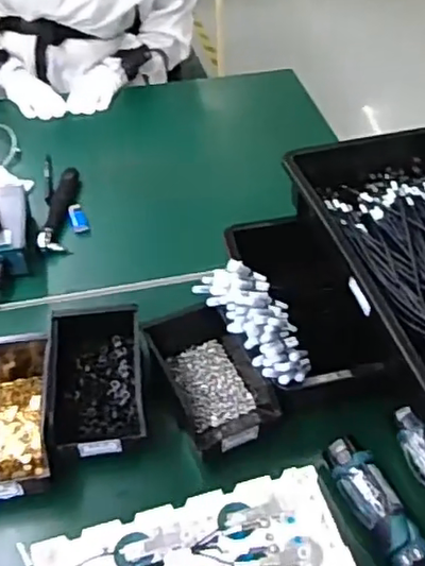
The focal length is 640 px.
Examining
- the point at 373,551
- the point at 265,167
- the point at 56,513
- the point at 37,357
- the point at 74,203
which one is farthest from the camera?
the point at 265,167

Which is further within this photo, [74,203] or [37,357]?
[74,203]

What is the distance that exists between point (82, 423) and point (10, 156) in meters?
0.598

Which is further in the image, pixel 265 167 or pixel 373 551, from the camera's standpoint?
pixel 265 167

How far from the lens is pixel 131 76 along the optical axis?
4.411ft

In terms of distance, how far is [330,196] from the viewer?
0.901m

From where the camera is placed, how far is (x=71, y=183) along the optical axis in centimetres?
108.0

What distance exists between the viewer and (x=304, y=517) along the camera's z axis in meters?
0.520

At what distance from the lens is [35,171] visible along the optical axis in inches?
43.80

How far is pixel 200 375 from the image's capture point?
0.790m

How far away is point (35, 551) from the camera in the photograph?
19.47 inches

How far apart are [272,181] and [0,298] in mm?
505

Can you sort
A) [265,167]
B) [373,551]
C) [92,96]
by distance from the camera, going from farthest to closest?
[92,96], [265,167], [373,551]

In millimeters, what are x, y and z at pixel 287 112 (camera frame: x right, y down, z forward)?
(152, -344, 1273)

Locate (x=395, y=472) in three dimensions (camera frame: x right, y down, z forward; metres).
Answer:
(0.204, 0.209, 0.692)

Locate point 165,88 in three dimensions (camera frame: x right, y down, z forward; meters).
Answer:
(-0.098, -0.413, 1.360)

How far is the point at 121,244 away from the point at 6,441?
1.210 feet

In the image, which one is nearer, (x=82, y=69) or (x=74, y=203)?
(x=74, y=203)

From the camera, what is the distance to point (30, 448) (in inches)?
28.93

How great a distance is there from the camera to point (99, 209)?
1.047m

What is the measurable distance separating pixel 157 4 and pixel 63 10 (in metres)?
0.197

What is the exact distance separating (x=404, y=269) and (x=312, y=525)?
1.261 feet

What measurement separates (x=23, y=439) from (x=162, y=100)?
822 mm
